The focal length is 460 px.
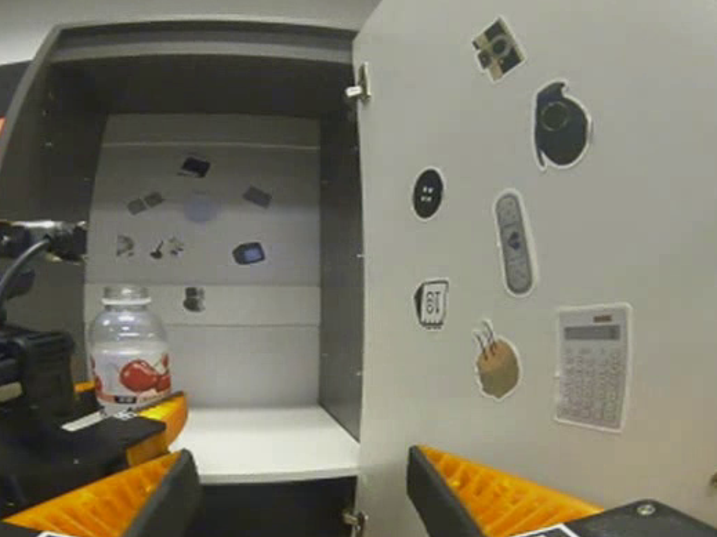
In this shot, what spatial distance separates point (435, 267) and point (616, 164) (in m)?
0.161

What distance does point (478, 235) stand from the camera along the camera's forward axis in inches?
9.88

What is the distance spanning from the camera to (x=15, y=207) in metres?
0.388

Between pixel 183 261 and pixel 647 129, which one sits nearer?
pixel 647 129

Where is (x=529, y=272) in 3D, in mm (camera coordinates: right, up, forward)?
(81, 0, 205)

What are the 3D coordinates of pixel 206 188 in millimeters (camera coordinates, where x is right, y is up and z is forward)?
(-260, 166, 758)

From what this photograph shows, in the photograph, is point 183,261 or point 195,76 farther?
point 183,261

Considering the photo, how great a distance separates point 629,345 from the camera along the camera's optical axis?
0.471ft

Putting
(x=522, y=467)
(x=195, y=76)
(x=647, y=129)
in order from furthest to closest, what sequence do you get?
(x=195, y=76) → (x=522, y=467) → (x=647, y=129)

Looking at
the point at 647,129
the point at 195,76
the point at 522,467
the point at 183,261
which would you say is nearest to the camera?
the point at 647,129

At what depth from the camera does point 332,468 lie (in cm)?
46.3

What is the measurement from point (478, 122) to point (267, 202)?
584 mm

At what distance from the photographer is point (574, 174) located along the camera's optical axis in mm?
177

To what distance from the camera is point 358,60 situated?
46.9cm

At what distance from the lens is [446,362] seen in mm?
275

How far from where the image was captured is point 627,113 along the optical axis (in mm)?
145

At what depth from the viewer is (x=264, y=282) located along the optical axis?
0.770 meters

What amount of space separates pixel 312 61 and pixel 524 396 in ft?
1.652

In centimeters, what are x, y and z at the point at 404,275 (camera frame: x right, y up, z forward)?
(3.5, -0.5, 34.8)

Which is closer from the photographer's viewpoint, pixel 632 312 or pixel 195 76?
pixel 632 312

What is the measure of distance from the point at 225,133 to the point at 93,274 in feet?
1.227

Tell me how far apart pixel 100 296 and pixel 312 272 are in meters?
0.380

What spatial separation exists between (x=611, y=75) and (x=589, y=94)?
0.053 ft
